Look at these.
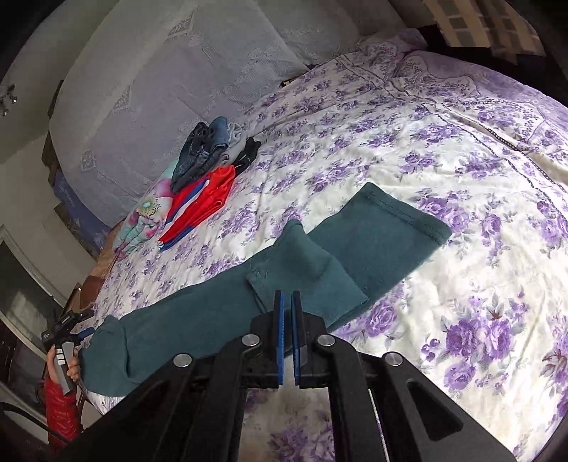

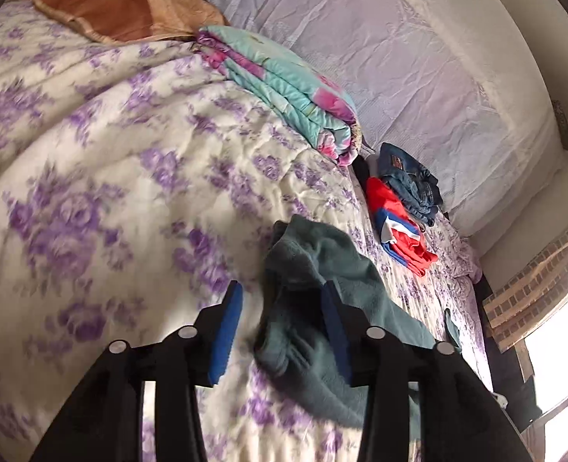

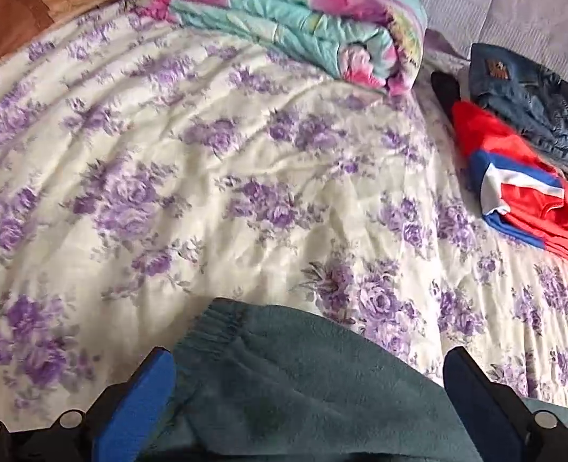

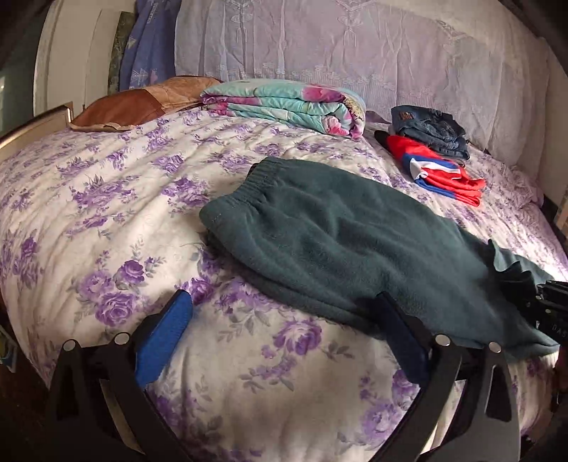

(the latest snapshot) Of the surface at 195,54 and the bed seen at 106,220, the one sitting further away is the surface at 195,54.
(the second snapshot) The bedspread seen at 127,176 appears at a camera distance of 12.4 cm.
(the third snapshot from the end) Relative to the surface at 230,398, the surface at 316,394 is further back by 2.5 cm.
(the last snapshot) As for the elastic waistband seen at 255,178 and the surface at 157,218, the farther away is the elastic waistband seen at 255,178.
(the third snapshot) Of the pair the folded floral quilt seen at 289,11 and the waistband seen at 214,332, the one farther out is the folded floral quilt.
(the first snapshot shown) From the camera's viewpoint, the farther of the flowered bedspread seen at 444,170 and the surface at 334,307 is the flowered bedspread seen at 444,170.
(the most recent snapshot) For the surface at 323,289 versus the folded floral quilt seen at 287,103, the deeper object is the folded floral quilt seen at 287,103.
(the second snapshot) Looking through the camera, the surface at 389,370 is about 5.7 cm away.
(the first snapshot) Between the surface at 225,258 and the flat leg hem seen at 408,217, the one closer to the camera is the flat leg hem seen at 408,217.
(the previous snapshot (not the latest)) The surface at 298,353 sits 13.2 cm from the camera.
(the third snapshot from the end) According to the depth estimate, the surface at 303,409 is 11.4 cm from the camera.
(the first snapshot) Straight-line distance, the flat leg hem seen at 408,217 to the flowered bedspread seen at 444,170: 7.6 cm.
